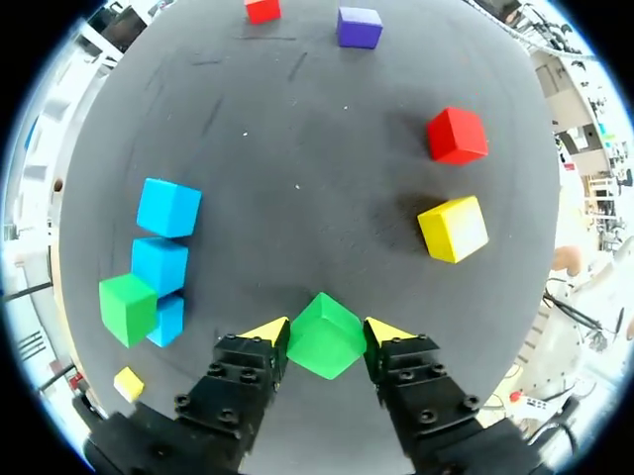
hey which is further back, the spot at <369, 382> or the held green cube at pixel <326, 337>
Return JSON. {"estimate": "spot at <369, 382>"}
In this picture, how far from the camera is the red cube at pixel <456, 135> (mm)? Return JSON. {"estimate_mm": 94}
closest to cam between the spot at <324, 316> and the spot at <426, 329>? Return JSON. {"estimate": "spot at <324, 316>"}
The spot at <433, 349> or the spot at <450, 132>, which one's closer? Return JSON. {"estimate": "spot at <433, 349>"}
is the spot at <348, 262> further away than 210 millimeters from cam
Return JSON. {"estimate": false}
